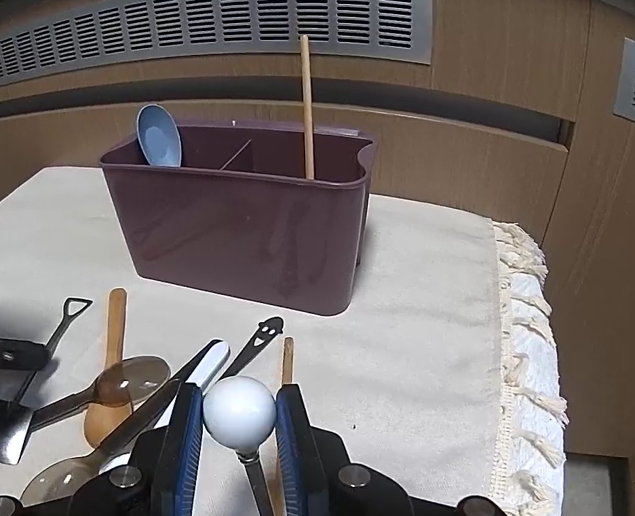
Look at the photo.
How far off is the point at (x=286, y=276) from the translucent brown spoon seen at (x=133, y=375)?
About 11.9 cm.
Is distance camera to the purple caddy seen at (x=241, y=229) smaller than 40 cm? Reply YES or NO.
YES.
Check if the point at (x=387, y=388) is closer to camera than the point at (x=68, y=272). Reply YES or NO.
YES.
